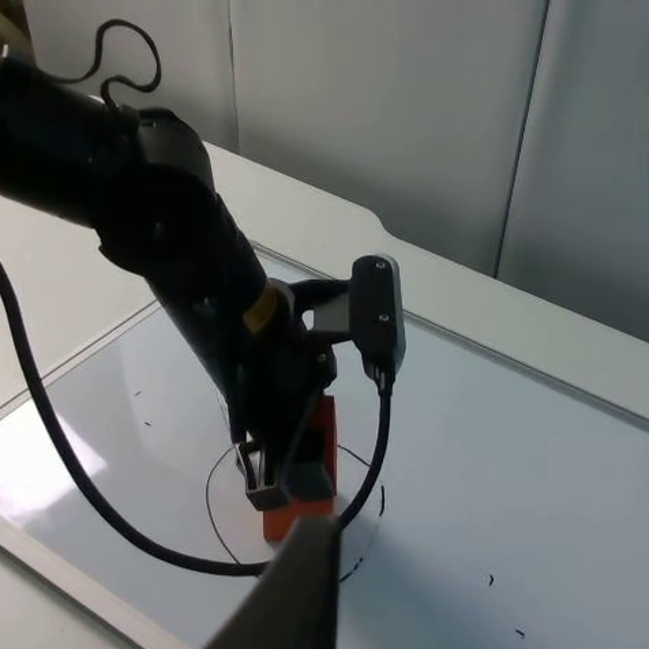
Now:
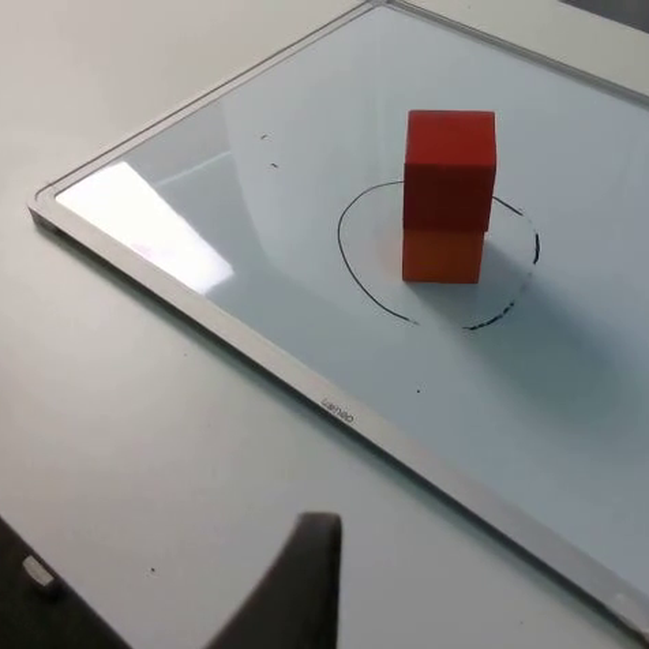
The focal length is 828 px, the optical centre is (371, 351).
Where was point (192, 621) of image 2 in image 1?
out of view
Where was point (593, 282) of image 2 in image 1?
[431, 533]
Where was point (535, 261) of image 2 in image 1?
[381, 513]
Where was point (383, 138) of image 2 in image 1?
hidden
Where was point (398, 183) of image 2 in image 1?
hidden
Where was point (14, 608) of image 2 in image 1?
out of view
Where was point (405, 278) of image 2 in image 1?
[266, 537]
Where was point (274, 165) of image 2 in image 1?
[148, 424]
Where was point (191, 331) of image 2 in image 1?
[67, 605]
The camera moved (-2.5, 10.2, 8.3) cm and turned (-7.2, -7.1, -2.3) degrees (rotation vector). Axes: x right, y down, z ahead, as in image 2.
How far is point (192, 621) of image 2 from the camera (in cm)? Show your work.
Same point in image 1: out of view, so can't triangulate
Estimated depth ≈ 39.4 cm
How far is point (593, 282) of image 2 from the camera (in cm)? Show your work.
Same point in image 1: (431, 533)
Lens distortion: small
Without the rotation = (431, 533) rotated by (7.2, 7.1, 2.3) degrees = (528, 433)
Parallax in y = 433 - 282 = 151 px
Pixels from centre = 433 - 351 = 82 px
Depth = (focal length × move down - pixels from centre × move ahead) / parallax = (828 × 10.2 - 82 × 8.3) / 151 = (8445.6 - 680.6) / 151 = 7765 / 151 = 51.4 cm
